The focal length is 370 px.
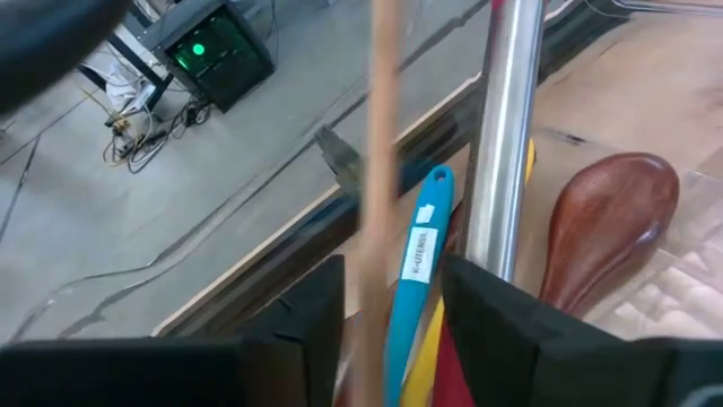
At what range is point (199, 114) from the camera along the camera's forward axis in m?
2.626

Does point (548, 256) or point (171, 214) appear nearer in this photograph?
point (548, 256)

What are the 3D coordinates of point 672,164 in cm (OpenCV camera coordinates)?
(13.9, -1.9, 16.3)

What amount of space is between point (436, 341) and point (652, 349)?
11.0cm

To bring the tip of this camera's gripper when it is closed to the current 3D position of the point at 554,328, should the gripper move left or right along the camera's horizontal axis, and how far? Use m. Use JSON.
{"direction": "right", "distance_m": 0.022}

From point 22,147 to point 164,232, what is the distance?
10.393 ft

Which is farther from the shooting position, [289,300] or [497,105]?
[497,105]

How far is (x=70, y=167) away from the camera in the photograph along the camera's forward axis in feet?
10.448

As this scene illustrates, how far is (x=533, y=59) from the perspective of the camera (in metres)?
0.115

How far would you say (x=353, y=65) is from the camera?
6.766 ft

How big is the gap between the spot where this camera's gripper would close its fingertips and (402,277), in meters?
0.050

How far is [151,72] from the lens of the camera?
2.806m

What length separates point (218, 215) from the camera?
1.824 meters

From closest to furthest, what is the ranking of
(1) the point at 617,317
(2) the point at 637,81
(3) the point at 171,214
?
1. (1) the point at 617,317
2. (2) the point at 637,81
3. (3) the point at 171,214

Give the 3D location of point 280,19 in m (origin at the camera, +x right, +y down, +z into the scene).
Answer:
(-0.664, -1.489, 2.893)

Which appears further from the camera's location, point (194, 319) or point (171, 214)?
point (171, 214)

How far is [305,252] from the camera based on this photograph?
21.6 cm

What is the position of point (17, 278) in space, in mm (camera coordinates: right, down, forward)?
(-2351, 486, 2456)

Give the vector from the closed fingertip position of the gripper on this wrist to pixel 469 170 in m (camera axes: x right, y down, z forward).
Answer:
(0.023, -0.031, 0.006)

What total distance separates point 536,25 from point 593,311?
0.110 meters

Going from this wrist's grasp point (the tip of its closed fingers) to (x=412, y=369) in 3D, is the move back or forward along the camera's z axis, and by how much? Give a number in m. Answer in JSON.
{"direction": "forward", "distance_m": 0.032}

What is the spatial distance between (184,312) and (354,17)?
2.523 m

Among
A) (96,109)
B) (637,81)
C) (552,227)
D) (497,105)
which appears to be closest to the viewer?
(497,105)

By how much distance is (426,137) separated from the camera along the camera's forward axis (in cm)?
21.8

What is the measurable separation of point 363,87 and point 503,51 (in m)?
1.857

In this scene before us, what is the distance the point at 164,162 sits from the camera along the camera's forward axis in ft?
8.043

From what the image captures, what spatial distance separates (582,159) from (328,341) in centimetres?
16.5
